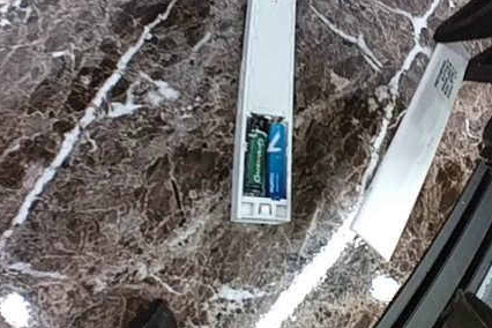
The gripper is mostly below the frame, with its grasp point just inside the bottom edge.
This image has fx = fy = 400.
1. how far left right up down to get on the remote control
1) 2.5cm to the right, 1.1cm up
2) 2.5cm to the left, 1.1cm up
2
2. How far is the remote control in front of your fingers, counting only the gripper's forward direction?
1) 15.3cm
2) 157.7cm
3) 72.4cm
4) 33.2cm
1
